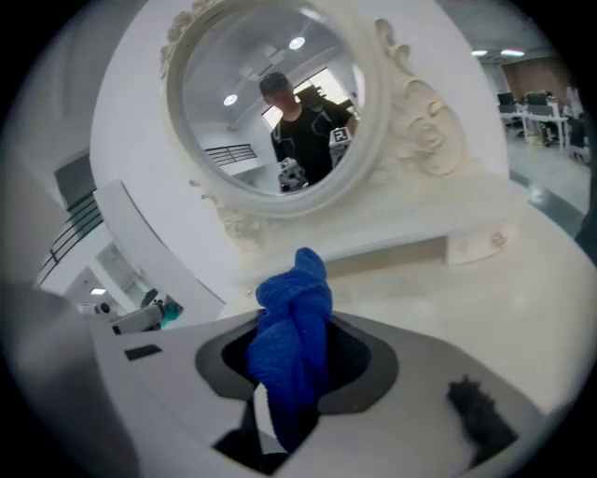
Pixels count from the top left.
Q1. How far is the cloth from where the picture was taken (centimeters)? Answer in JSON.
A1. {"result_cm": 6.4}

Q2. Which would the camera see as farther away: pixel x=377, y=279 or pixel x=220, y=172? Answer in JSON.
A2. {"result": "pixel x=220, y=172"}

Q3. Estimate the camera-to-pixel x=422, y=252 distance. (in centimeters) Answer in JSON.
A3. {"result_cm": 22.2}

